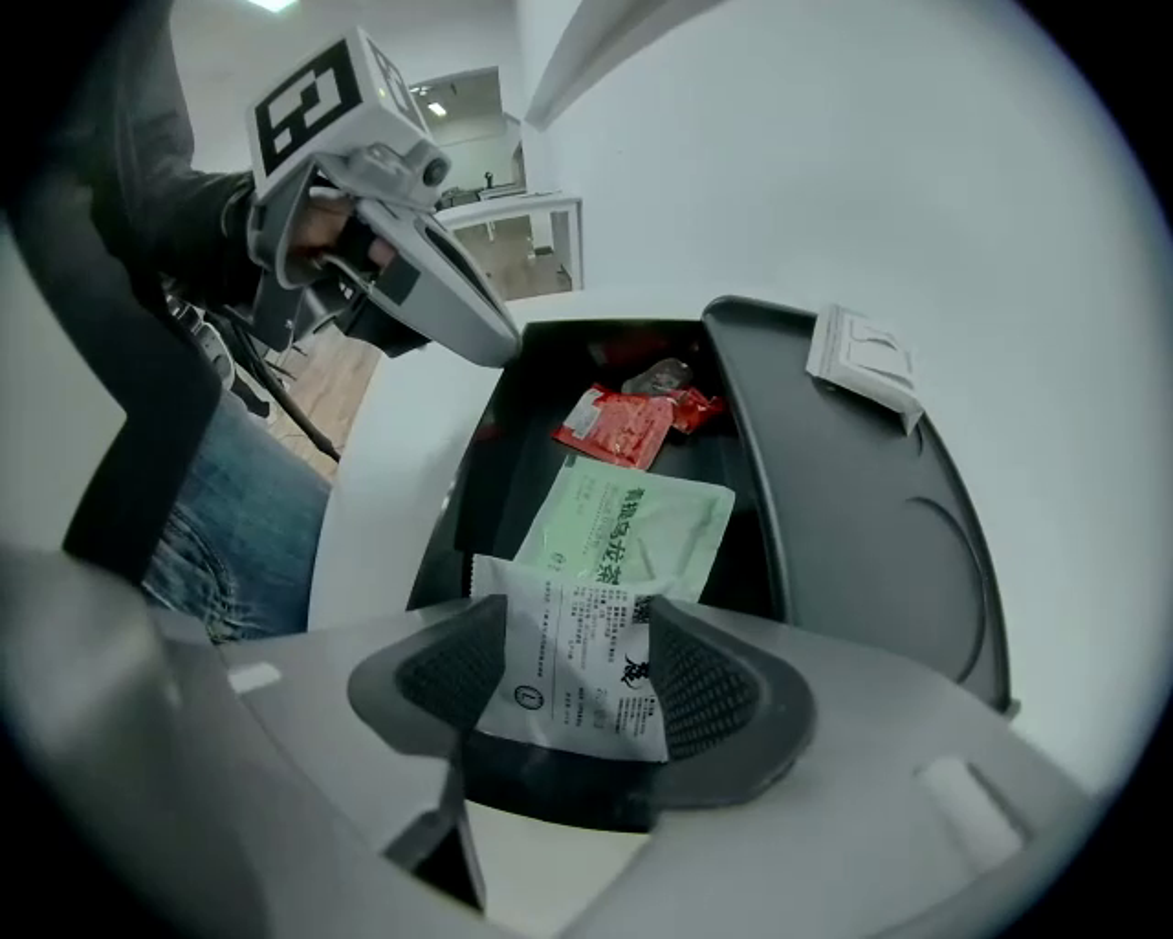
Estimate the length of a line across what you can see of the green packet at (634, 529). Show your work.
True span ≈ 9.6 cm
Edge pixels: (539, 509), (718, 547)
Apparent span = √((718 − 539)² + (547 − 509)²) = 183 px
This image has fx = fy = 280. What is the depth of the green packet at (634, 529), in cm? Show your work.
Distance from the camera = focal length × true span ÷ apparent span = 280 × 9.6 ÷ 183 = 14.7 cm
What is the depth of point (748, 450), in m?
0.100
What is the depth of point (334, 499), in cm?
17.8
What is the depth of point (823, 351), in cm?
11.8
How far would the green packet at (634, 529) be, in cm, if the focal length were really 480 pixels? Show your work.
Distance from the camera = focal length × true span ÷ apparent span = 480 × 9.6 ÷ 183 = 25.2 cm
